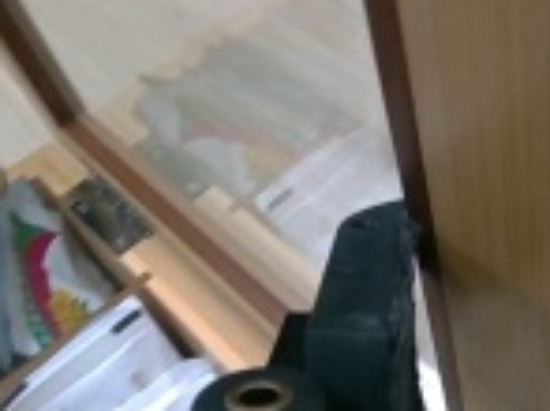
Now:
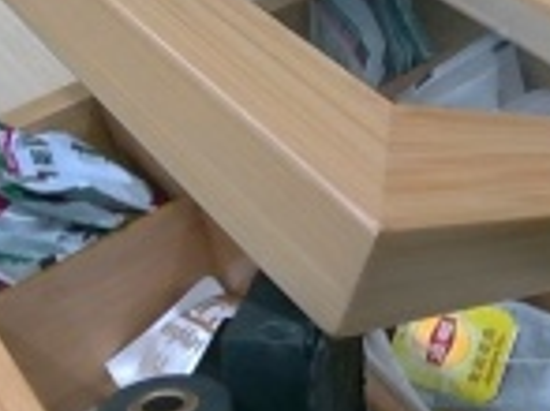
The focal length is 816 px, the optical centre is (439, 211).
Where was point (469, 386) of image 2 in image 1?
out of view
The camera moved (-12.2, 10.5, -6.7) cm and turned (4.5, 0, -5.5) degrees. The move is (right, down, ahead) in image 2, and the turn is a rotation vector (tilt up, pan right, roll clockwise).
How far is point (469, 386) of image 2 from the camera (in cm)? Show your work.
In image 1: out of view, so can't triangulate
Estimated depth ≈ 22.2 cm
